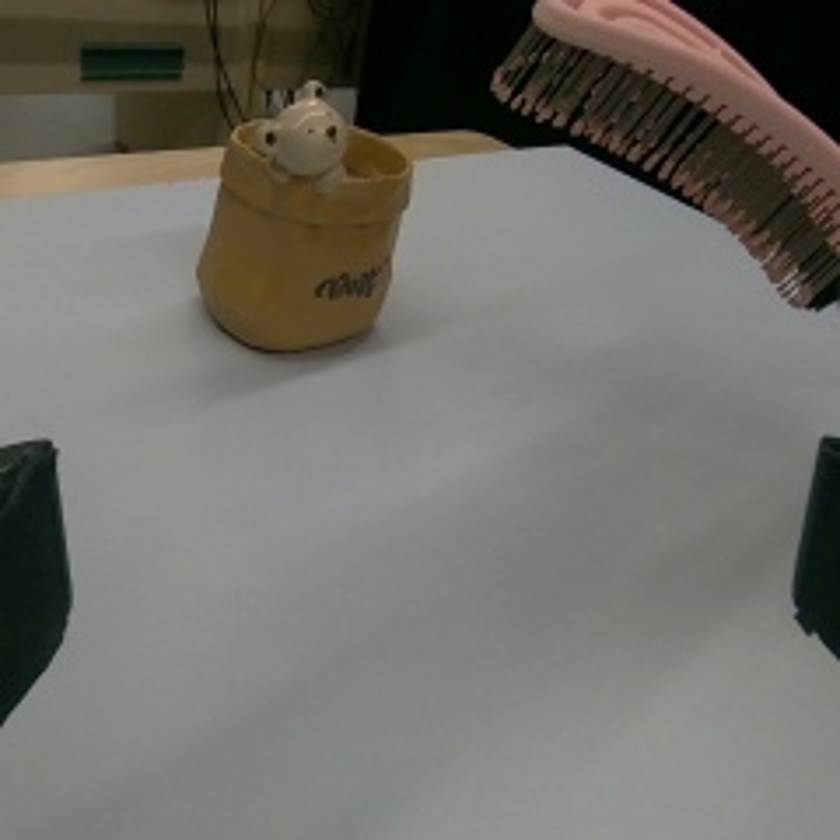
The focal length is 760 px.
Measure the width of the pot from the image.

Roughly 0.074 meters

Compute the depth of the brush in camera coordinates.

Roughly 0.196 meters

Now find how far the pot near [306, 253] is from the little pale figurine near [306, 134].

Roughly 0.048 meters

